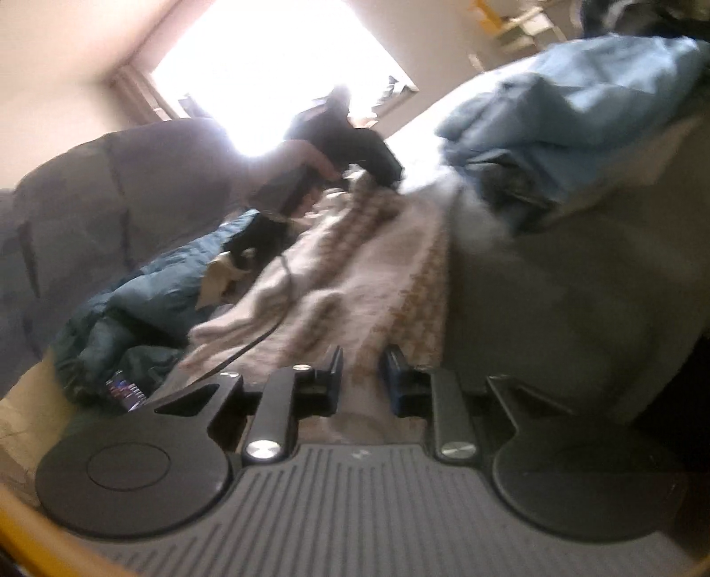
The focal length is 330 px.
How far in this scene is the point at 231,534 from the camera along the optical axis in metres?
0.04

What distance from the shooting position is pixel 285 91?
8.225 ft

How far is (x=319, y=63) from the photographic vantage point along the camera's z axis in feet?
7.78

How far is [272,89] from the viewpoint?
249.7cm

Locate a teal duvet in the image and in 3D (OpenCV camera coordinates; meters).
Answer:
(146, 302), at (-0.673, 0.054, 0.869)

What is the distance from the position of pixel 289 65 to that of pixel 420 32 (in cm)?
117.6

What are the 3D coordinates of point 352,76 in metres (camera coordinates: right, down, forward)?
(-0.080, -1.778, 2.400)

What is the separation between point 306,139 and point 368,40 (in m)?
2.45

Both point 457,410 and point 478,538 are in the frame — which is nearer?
point 478,538

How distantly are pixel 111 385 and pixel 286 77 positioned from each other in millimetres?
2740

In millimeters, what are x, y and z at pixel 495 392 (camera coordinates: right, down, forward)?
(35, 28, 78)

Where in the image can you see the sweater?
(355,275)

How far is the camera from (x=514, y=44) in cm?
154.6

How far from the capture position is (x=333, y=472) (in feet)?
0.18

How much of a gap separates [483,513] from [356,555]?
0.02 meters

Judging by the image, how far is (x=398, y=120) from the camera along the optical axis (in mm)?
2259

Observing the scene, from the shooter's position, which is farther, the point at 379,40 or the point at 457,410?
the point at 379,40

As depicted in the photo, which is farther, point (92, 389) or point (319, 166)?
point (92, 389)

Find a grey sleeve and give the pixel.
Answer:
[132,199]

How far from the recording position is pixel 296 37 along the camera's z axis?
2236 millimetres
